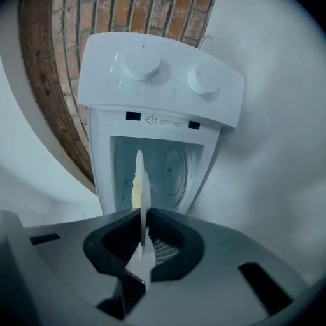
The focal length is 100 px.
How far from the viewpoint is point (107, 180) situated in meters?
0.170

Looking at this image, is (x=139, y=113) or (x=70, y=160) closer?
(x=139, y=113)

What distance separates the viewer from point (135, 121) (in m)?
0.139

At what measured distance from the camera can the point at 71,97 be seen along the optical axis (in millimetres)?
256

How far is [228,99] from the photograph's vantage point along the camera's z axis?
124 millimetres

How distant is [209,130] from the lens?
177 mm

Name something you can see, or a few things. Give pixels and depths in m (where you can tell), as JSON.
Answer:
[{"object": "plate", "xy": [141, 185]}, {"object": "microwave", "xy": [162, 82], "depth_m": 0.097}]

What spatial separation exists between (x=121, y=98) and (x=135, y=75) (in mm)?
33

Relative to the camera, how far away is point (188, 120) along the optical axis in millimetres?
157

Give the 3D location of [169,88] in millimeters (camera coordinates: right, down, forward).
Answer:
(11, -93, 104)

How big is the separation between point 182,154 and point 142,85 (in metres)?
0.214

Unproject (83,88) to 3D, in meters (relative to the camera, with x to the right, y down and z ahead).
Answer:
(-0.094, -0.092, 0.075)

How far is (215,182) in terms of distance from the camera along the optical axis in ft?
0.686

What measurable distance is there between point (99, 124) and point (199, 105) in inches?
6.02

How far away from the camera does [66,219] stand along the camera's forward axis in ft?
5.235

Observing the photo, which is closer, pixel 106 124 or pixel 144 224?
pixel 144 224

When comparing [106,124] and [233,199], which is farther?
[233,199]

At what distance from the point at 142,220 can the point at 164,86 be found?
158 millimetres
